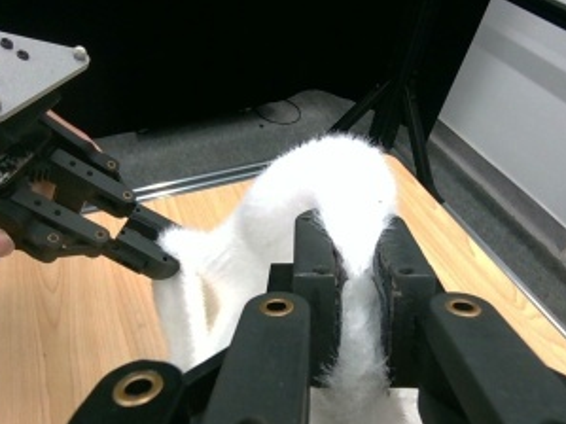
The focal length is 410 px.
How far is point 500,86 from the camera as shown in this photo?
1.404m

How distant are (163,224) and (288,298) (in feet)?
0.624

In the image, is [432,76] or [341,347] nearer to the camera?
[341,347]

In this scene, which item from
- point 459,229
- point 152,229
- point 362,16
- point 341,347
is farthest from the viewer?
point 362,16

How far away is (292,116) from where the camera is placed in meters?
1.798

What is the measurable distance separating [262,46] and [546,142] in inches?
40.20

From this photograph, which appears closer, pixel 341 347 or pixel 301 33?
pixel 341 347

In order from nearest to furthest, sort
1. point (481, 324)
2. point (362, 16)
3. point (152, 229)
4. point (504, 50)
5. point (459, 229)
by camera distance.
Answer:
point (481, 324), point (152, 229), point (459, 229), point (504, 50), point (362, 16)

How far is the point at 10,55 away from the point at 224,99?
4.708ft

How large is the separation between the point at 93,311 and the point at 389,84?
1287mm

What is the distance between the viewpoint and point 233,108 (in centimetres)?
162.7

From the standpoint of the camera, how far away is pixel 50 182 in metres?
0.244

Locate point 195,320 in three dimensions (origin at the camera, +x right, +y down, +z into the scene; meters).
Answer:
(-0.048, 0.060, 0.231)

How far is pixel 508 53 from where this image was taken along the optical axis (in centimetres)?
134.5

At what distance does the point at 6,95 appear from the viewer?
167mm

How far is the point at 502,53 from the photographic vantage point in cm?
136.5

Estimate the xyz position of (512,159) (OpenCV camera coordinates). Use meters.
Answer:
(0.831, -0.189, 1.435)

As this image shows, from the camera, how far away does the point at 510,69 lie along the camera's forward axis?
4.439 feet

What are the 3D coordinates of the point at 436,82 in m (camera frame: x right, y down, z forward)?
(0.510, -0.431, 1.334)

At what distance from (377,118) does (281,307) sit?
1572 mm

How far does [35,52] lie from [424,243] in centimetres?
43.6

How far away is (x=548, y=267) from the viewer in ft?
4.157

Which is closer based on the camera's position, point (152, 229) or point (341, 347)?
point (341, 347)
